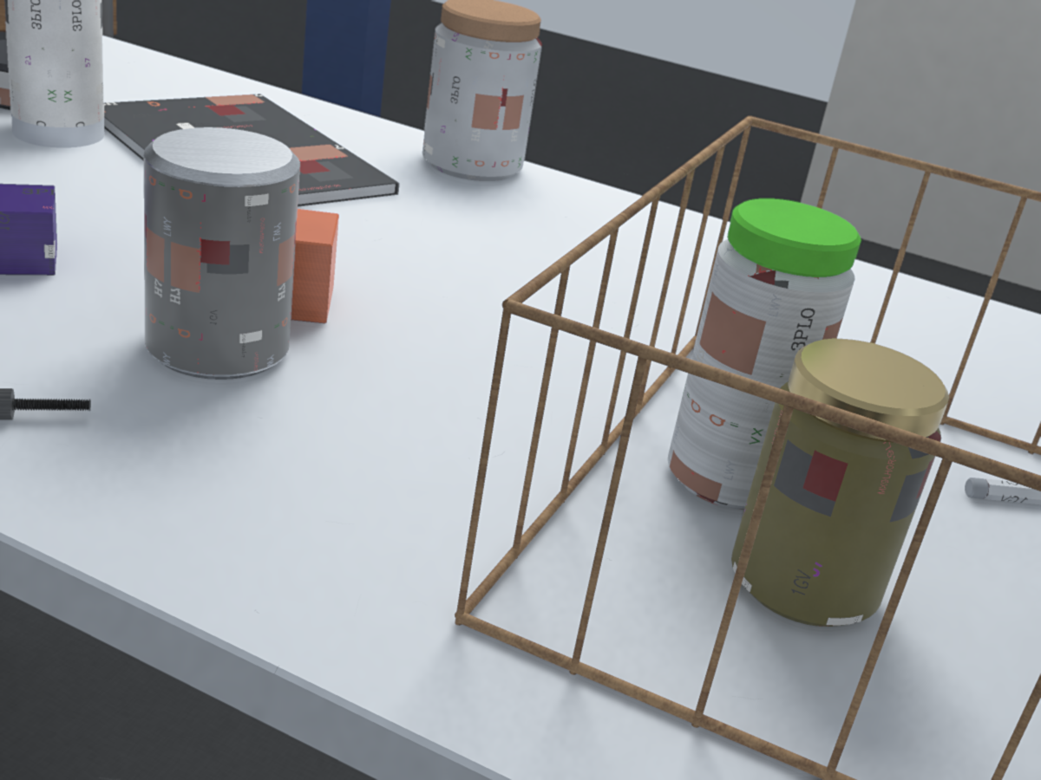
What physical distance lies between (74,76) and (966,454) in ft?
2.29

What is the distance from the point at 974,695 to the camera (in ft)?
1.58

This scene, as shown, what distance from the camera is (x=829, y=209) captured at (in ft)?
11.79

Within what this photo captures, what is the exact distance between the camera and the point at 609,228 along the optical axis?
48.1cm

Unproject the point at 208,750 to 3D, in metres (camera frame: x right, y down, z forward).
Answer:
(-0.395, 0.457, 1.524)

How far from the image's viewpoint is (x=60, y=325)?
63.6cm

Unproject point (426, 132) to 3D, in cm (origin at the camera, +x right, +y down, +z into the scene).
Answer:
(-7.3, -20.0, 93.2)

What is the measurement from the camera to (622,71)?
4.97 meters

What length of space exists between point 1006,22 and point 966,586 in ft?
10.02

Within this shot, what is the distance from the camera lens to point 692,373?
38.6cm

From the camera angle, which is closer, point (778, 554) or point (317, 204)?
point (778, 554)

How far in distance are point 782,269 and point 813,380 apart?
6.7 centimetres

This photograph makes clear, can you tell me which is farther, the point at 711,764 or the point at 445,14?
the point at 445,14

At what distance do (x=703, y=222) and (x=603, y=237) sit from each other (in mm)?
181

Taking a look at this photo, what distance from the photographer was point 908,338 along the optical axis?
0.79 m

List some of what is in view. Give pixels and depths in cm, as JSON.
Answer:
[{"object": "jar", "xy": [841, 484], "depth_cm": 46.6}]

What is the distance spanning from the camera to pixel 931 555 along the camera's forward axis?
566 millimetres
